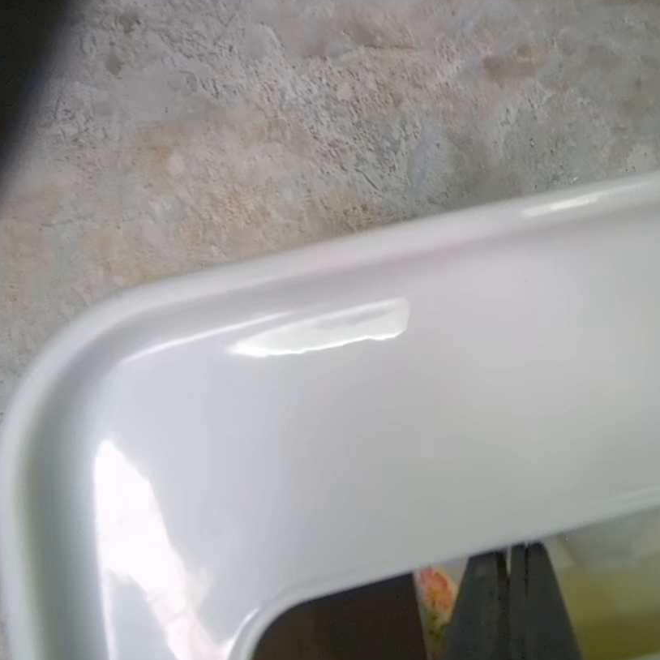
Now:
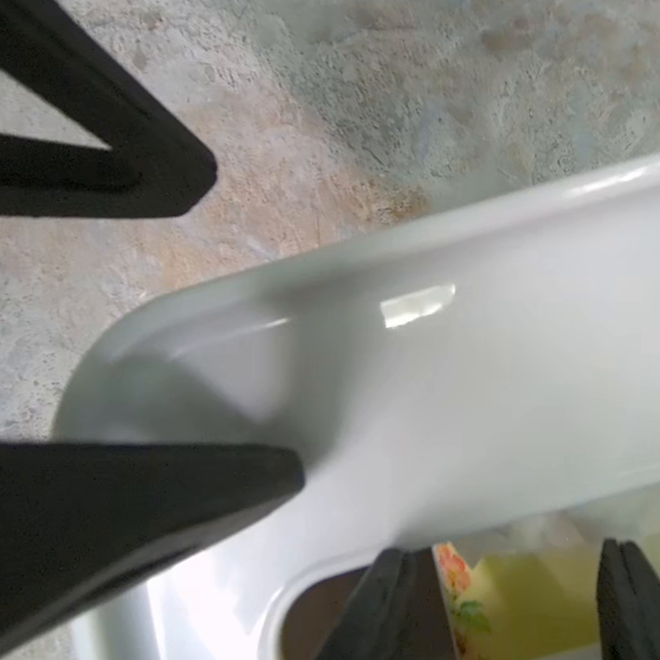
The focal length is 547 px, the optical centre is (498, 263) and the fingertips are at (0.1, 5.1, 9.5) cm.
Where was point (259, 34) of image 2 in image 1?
[247, 44]
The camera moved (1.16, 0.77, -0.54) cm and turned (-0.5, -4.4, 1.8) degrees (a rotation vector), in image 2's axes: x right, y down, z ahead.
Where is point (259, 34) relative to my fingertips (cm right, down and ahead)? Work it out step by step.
In image 1: (247, 44)
Lens distortion: small
Without the rotation = (247, 44) rotated by (0.5, 4.4, -1.8) degrees = (289, 53)
Disparity in x = 289 - 259 = 30 px
Pixels from centre = 289 - 498 = -209 px
Depth = (focal length * move right - pixels from centre * move ahead) / disparity = (547 * 1.16 - (-209) * (-0.54)) / 30 = (634.52 - 112.86) / 30 = 521.66 / 30 = 17.4 cm
Right of the camera: about -7.7 cm
Down from the camera: about -6.8 cm
Offset = (right, down, depth) - fingertips = (-7.7, -6.8, 17.4) - (0.1, 5.1, 9.5) = (-7.8, -11.9, 7.9) cm
If I closed now, would that point be between the fingertips? no
